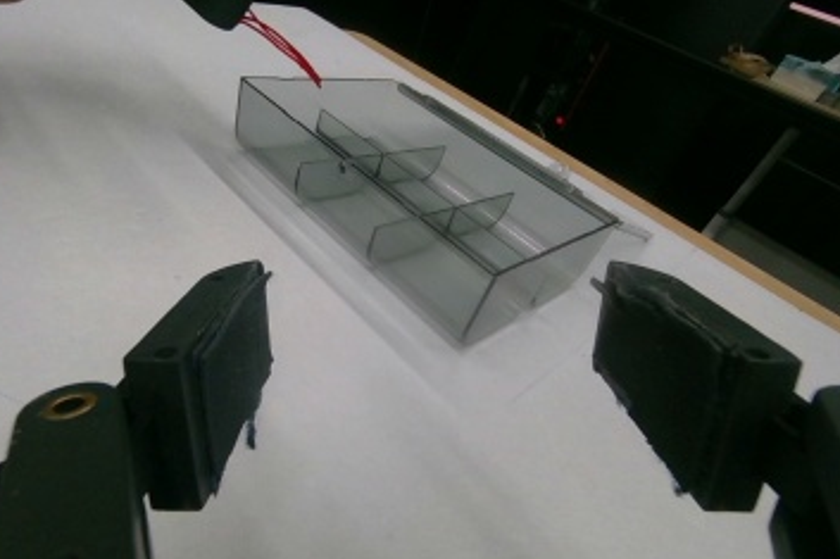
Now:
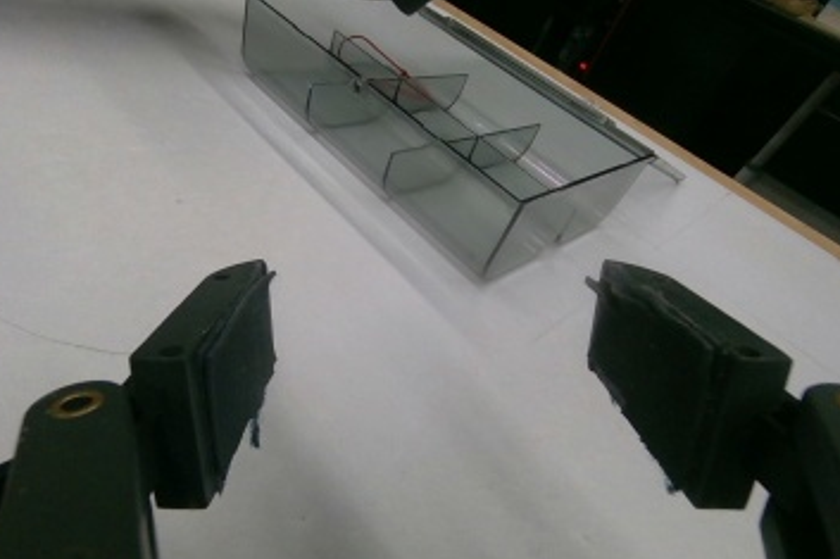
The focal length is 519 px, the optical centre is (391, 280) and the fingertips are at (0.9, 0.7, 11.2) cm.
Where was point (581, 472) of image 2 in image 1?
[559, 530]
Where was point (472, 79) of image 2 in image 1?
[449, 150]
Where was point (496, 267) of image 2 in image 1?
[475, 332]
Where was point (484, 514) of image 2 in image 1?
out of view
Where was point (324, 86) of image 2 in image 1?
[312, 164]
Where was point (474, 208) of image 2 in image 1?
[453, 275]
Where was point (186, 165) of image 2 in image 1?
[183, 241]
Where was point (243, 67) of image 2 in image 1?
[237, 145]
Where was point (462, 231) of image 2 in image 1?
[442, 298]
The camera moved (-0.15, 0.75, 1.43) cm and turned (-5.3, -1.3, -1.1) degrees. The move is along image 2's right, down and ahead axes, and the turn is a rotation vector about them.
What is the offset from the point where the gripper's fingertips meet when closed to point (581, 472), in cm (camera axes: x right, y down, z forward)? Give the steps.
Same point in image 1: (559, 530)
Lens distortion: small
Corrected for the turn = (559, 530) rotated by (5.3, 1.3, 1.1) degrees = (561, 478)
Shift in x = 561 − 581 = -20 px
Pixels from centre = 561 − 391 = 170 px
Depth = (focal length × move right − pixels from centre × move ahead) / shift = (519 × (-0.15) − 170 × 1.43) / (-20) = (-77.85 − 243.1) / (-20) = -320.95 / (-20) = 16.0 cm
Right of the camera = (x − centre x) × depth / focal length = (581 − 391) × 16.0 / 519 = 5.9 cm
Down from the camera = (y − centre y) × depth / focal length = (472 − 280) × 16.0 / 519 = 5.9 cm
From the fingertips = (right, down, depth) − fingertips = (5.9, 5.9, 16.0) − (0.9, 0.7, 11.2) = (5.0, 5.2, 4.8) cm
Between the fingers? no
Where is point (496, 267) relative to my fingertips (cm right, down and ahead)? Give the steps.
Same point in image 1: (475, 332)
Lens distortion: small
Corrected for the turn = (475, 332) rotated by (5.3, 1.3, 1.1) degrees = (486, 286)
Shift in y = 286 − 267 = 19 px
Pixels from centre = 286 − 280 = 6 px
Depth = (focal length × move down − pixels from centre × move ahead) / shift = (519 × 0.75 − 6 × 1.43) / 19 = (389.25 − 8.58) / 19 = 380.67 / 19 = 20.0 cm
Right of the camera = (x − centre x) × depth / focal length = (496 − 391) × 20.0 / 519 = 4.0 cm
Down from the camera = (y − centre y) × depth / focal length = (267 − 280) × 20.0 / 519 = -0.5 cm
From the fingertips = (right, down, depth) − fingertips = (4.0, -0.5, 20.0) − (0.9, 0.7, 11.2) = (3.1, -1.2, 8.8) cm
Between the fingers? no
